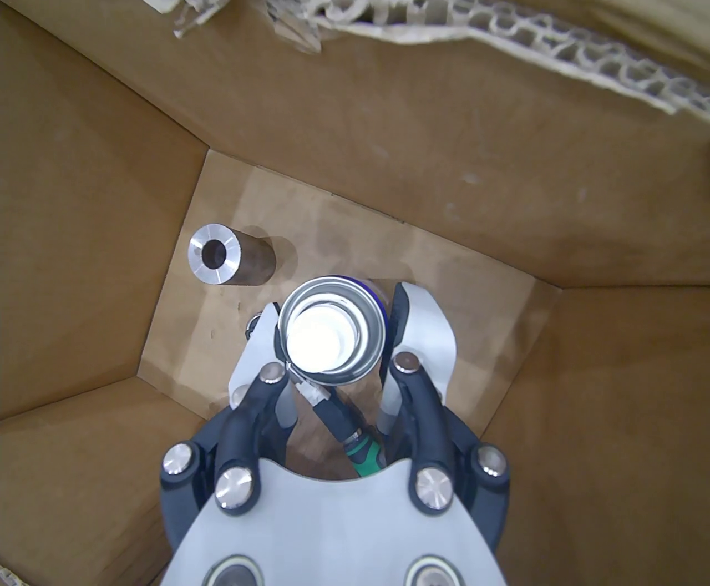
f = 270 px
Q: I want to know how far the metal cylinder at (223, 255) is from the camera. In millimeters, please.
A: Depth: 183 mm.
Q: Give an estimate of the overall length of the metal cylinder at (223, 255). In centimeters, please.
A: Maybe 5.8 cm.
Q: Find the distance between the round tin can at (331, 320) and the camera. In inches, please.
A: That's 3.8 in.
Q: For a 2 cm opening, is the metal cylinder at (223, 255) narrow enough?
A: No.
